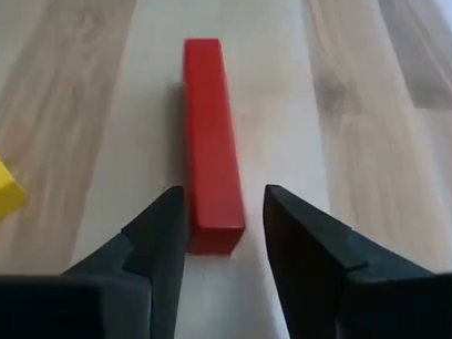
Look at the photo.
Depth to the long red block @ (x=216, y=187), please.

~0.106 m.

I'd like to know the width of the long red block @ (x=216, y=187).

~0.015 m.

